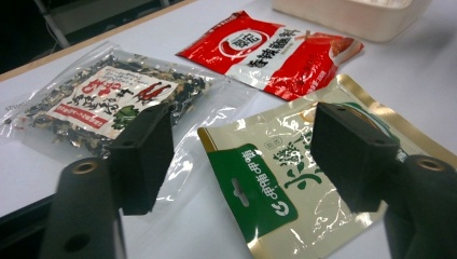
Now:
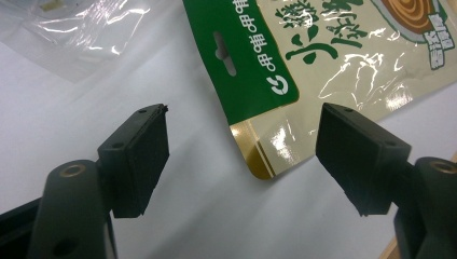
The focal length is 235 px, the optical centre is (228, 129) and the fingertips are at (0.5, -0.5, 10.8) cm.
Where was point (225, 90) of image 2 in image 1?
[242, 216]
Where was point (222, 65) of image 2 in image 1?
[238, 199]
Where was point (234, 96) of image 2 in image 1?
[248, 222]
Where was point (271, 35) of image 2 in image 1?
[271, 173]
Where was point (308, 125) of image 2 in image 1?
[309, 238]
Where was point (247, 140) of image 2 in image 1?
[261, 254]
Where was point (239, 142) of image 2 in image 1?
[255, 256]
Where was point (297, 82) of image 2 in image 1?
[295, 204]
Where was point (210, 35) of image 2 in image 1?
[229, 180]
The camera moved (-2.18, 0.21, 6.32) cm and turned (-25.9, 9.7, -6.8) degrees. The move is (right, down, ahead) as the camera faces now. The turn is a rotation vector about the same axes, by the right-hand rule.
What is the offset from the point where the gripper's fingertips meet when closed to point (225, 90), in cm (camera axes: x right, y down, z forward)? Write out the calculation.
Same point in image 1: (242, 216)
Lens distortion: small
Without the rotation = (242, 216) rotated by (25.9, -9.7, 6.8) degrees = (198, 105)
Disparity in x = 198 − 225 = -27 px
Pixels from centre = 198 − 228 = -30 px
Depth = (focal length × move right − pixels from centre × move ahead) / disparity = (235 × (-2.18) − (-30) × 6.32) / (-27) = (-512.3 − (-189.6)) / (-27) = -322.7 / (-27) = 12.0 cm
Right of the camera = (x − centre x) × depth / focal length = (225 − 228) × 12.0 / 235 = -0.2 cm
Down from the camera = (y − centre y) × depth / focal length = (90 − 129) × 12.0 / 235 = -2.0 cm
From the fingertips = (right, down, depth) − fingertips = (-0.2, -2.0, 12.0) − (0.5, -0.5, 10.8) = (-0.7, -1.5, 1.2) cm
Would closing now pinch that exact spot? no
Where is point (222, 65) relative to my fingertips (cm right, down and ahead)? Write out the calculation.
Same point in image 1: (238, 199)
Lens distortion: small
Without the rotation = (238, 199) rotated by (25.9, -9.7, 6.8) degrees = (196, 89)
Disparity in x = 196 − 222 = -26 px
Pixels from centre = 196 − 228 = -32 px
Depth = (focal length × move right − pixels from centre × move ahead) / disparity = (235 × (-2.18) − (-32) × 6.32) / (-26) = (-512.3 − (-202.24)) / (-26) = -310.06 / (-26) = 11.9 cm
Right of the camera = (x − centre x) × depth / focal length = (222 − 228) × 11.9 / 235 = -0.3 cm
Down from the camera = (y − centre y) × depth / focal length = (65 − 129) × 11.9 / 235 = -3.2 cm
From the fingertips = (right, down, depth) − fingertips = (-0.3, -3.2, 11.9) − (0.5, -0.5, 10.8) = (-0.8, -2.7, 1.1) cm
Would closing now pinch that exact spot? no
